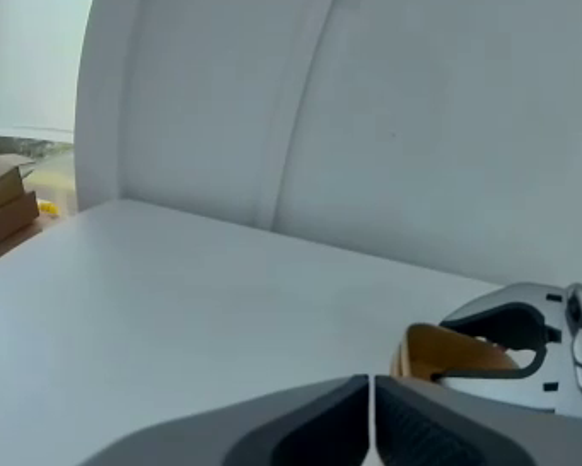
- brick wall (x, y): Not in view
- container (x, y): (454, 355)
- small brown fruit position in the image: Not in frame
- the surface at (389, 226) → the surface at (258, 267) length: 10.9 in
